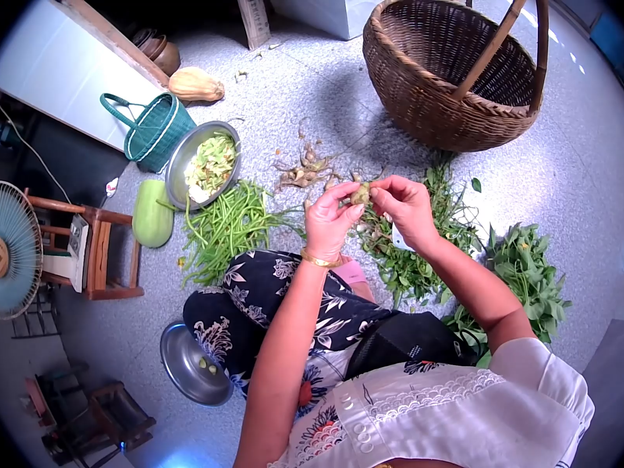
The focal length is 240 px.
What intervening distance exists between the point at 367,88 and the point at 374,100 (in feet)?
0.211

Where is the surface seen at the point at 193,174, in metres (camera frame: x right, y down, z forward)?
(-0.457, -0.228, 0.821)

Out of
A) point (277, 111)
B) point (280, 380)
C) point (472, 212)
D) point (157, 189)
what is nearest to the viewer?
point (280, 380)

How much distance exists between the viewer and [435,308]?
63.5 cm

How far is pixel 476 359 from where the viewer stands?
294 mm

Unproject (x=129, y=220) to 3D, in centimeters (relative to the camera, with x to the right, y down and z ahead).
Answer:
(-73.7, -5.7, 75.9)

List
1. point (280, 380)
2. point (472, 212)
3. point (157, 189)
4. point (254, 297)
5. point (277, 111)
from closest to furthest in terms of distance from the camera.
point (280, 380) < point (254, 297) < point (472, 212) < point (157, 189) < point (277, 111)

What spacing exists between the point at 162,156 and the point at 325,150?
673 millimetres

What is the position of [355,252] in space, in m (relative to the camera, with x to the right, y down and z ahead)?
(0.128, 0.055, 0.705)

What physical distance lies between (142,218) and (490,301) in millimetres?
951

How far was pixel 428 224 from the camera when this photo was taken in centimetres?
28.3

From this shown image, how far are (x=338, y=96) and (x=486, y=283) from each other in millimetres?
773

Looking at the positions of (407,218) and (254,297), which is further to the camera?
(254,297)

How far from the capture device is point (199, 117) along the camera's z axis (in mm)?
882

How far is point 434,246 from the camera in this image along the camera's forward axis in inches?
11.08

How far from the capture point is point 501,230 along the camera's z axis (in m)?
0.608

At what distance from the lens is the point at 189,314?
36.0 centimetres

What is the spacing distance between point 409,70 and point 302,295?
0.461 meters

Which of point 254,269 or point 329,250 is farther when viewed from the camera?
point 254,269

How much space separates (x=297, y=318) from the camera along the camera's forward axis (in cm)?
31.4

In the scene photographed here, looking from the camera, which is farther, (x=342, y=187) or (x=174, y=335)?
(x=174, y=335)

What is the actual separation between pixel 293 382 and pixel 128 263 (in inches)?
39.90

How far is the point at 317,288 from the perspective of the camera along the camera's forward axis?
0.337 m
